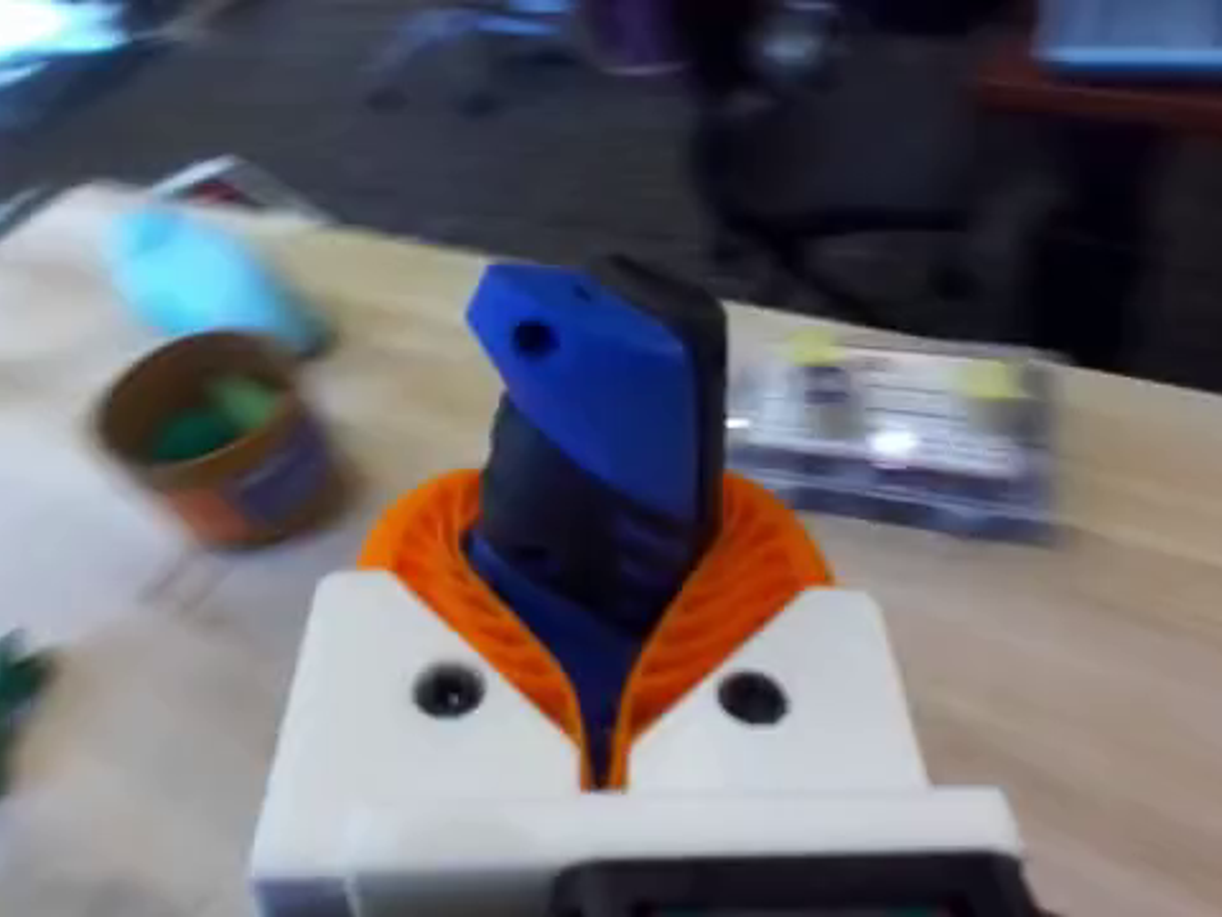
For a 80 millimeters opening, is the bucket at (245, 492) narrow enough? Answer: No
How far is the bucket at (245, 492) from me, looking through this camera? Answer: Around 59.5 centimeters
